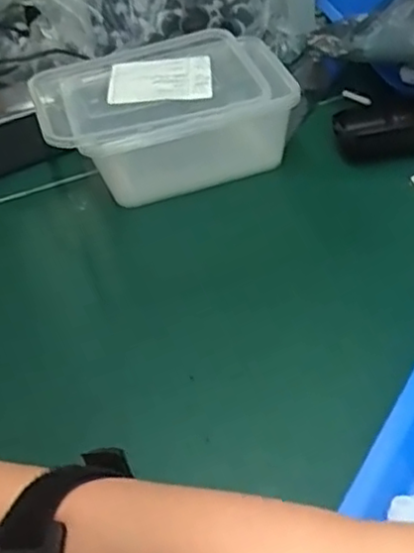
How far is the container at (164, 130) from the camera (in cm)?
53.8
